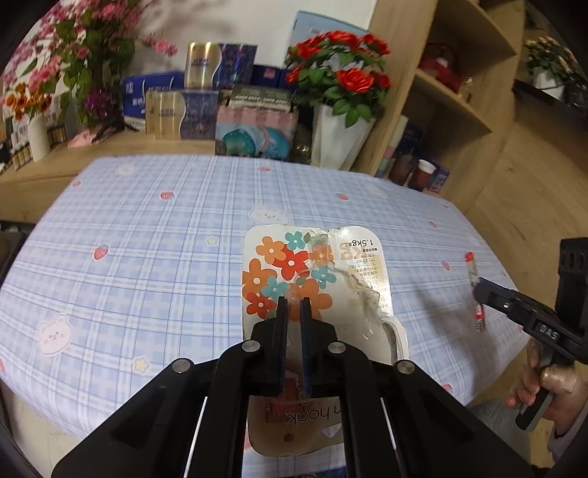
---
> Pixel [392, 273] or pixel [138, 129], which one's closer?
Pixel [392, 273]
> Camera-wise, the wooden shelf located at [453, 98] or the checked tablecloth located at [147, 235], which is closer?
The checked tablecloth
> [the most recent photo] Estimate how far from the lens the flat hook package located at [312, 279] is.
5.8 in
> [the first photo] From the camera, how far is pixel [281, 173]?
19.4 in
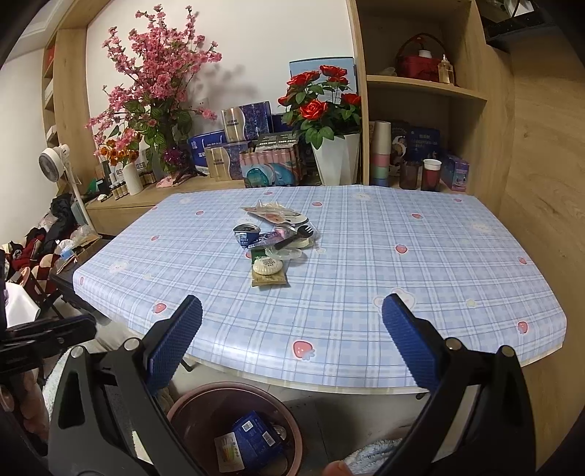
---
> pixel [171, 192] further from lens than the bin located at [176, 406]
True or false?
True
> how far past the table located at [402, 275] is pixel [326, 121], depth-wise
10.3 in
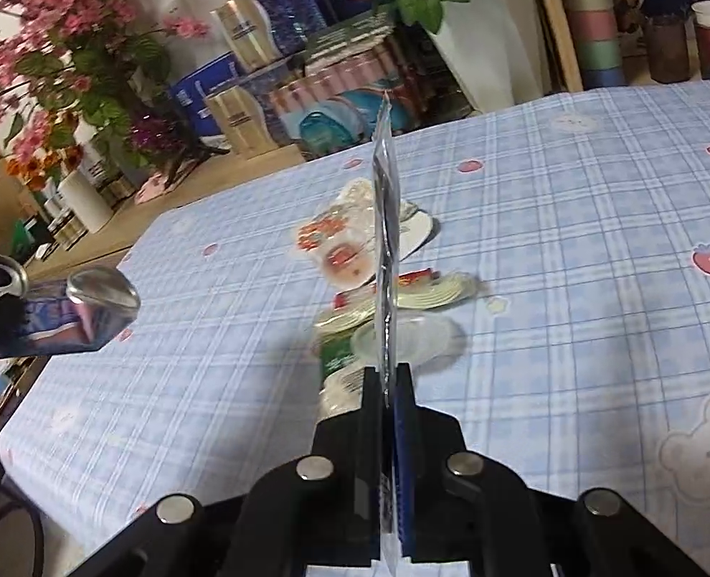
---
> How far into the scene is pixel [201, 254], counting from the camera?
23.0 in
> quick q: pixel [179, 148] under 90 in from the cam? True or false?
True
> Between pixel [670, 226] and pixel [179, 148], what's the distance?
43.9 in
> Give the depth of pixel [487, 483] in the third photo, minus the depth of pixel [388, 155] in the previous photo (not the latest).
-23.1 in
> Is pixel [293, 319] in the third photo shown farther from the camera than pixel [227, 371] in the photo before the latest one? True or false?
True
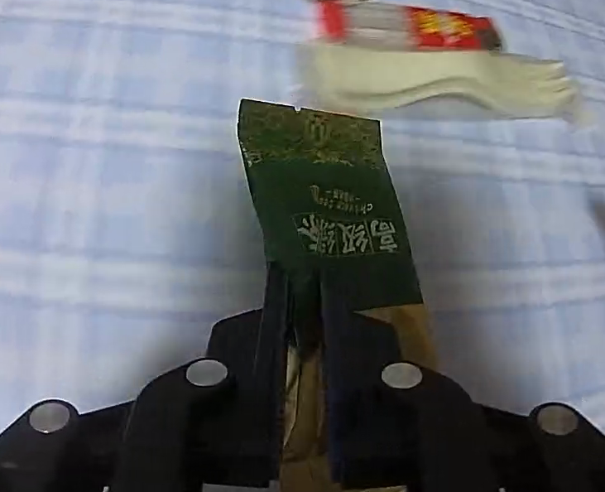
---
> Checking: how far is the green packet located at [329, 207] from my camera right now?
4.9 in
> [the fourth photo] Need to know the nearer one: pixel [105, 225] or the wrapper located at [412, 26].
Pixel [105, 225]
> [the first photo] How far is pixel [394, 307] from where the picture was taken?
11.4 in
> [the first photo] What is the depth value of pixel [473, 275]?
6.5 in
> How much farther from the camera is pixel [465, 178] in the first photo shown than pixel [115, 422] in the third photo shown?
10.1 in
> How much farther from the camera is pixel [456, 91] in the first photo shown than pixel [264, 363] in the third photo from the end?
9.9 in
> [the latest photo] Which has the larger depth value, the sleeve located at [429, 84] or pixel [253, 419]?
The sleeve located at [429, 84]
